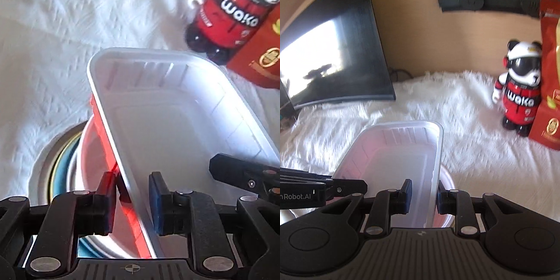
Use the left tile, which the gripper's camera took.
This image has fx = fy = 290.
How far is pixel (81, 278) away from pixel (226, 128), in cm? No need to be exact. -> They're about 18 cm apart.
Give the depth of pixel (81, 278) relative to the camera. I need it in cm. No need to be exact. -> I'd say 6 cm.
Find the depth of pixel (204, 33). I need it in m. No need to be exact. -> Roughly 0.46 m from the viewpoint.
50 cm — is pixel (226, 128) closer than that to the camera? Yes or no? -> Yes.
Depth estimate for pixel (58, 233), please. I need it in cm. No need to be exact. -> Pixel (58, 233) sits about 8 cm away.
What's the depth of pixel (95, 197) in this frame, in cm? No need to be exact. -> Close to 11 cm.
